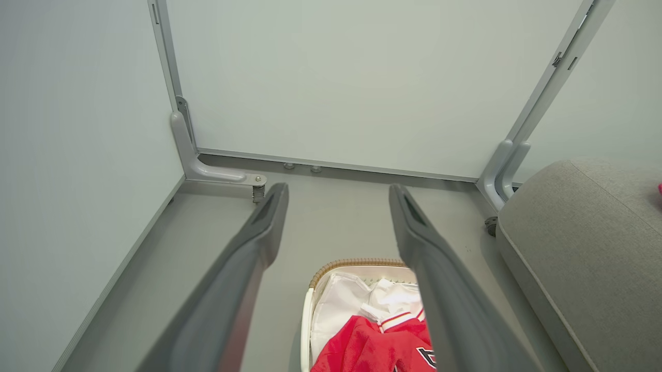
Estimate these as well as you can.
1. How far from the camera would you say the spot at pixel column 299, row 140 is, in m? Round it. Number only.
0.75
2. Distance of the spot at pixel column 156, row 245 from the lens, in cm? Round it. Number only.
58
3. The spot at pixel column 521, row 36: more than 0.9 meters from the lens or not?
No
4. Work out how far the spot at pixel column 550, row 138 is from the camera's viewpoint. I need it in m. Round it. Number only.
0.77
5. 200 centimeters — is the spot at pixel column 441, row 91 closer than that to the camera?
Yes
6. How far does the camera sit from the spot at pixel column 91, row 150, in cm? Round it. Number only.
35
